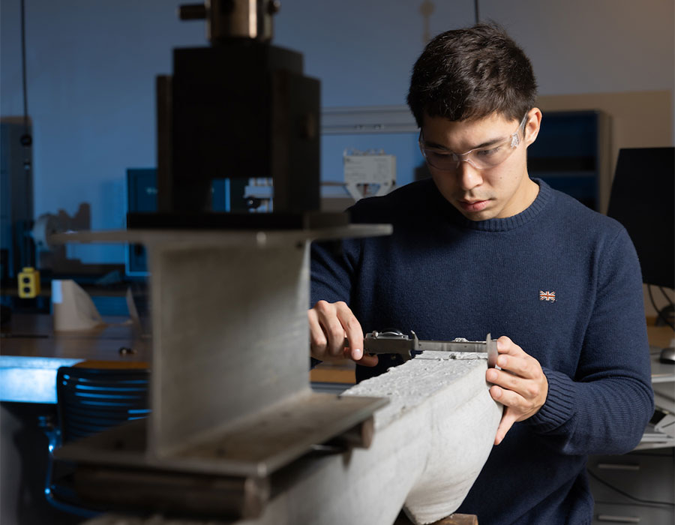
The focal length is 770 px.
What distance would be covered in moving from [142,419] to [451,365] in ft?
1.62

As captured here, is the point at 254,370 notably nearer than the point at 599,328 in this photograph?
Yes

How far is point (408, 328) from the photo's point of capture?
1.55 meters

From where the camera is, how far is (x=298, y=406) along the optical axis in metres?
0.67

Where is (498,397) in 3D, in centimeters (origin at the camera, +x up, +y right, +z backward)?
(-19, 22, -106)

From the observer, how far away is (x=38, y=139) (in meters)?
4.97

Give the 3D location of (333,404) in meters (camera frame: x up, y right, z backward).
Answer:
(-0.12, 0.00, -0.66)

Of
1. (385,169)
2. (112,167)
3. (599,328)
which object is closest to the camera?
(599,328)

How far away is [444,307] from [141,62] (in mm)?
3815

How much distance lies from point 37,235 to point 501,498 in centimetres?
350

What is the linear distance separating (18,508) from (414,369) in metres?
2.87

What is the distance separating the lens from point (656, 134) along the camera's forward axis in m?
3.94

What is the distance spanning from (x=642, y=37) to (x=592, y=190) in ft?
2.67

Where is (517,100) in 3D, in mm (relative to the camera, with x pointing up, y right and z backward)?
(290, 322, -1376)

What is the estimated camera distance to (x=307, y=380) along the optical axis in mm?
715

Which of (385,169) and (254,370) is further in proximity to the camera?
(385,169)

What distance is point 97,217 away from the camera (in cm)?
493

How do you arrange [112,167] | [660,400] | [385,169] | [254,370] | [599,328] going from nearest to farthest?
[254,370], [599,328], [660,400], [385,169], [112,167]

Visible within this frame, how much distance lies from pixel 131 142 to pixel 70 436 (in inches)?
99.8

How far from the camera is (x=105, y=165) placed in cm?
488

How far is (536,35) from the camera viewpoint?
411 centimetres

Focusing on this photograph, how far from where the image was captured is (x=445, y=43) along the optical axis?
54.1 inches

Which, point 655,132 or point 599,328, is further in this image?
point 655,132
